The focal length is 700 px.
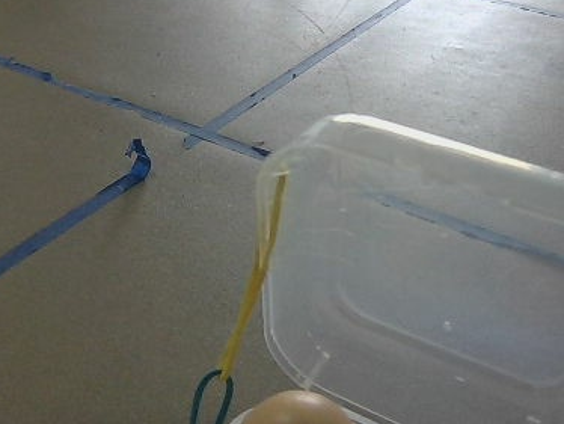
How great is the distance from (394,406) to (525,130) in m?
0.271

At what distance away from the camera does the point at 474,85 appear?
20.96 inches

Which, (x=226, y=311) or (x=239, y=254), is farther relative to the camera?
(x=239, y=254)

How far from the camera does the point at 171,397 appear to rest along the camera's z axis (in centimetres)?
27.9

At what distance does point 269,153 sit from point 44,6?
0.314 meters

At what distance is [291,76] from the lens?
52.8 centimetres

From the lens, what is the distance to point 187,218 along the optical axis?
37.4 centimetres

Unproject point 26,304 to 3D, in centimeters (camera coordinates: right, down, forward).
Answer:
(-11.1, 4.0, 31.8)

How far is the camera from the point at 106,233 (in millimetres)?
362

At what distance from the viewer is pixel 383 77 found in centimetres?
53.7

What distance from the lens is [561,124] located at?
48.4 cm

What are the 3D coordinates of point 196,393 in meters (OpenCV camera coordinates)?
(-0.033, 0.070, 0.280)

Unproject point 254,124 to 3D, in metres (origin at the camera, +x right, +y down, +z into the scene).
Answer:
(-0.018, -0.058, 0.463)

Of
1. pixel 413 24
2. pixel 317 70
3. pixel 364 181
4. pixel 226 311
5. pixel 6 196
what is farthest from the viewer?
pixel 413 24

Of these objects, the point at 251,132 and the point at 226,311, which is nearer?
the point at 226,311

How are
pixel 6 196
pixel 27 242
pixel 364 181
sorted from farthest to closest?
pixel 6 196 → pixel 27 242 → pixel 364 181

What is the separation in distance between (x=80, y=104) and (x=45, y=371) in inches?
9.20

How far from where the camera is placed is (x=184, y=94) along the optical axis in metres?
0.494

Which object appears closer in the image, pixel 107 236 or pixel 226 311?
pixel 226 311

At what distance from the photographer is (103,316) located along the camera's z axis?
0.314 metres

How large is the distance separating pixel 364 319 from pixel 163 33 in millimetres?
398

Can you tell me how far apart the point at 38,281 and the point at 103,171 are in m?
0.095

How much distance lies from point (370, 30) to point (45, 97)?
289mm
